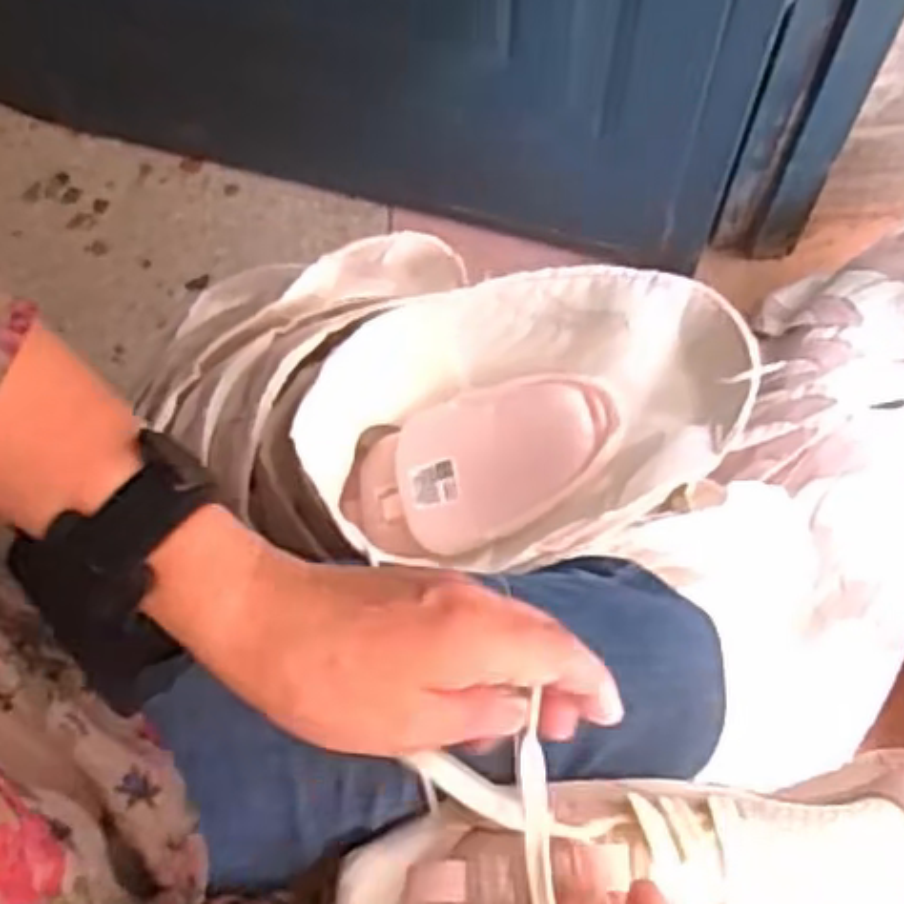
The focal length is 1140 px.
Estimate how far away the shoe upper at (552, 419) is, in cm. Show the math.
Edge pixels: (299, 465), (761, 358)
Real span ≈ 23.7 cm
Apparent span = √((761 − 299)² + (465 − 358)²) = 474 px
Depth = focal length × real span ÷ apparent span = 1140 × 23.7 ÷ 474 = 57.0 cm
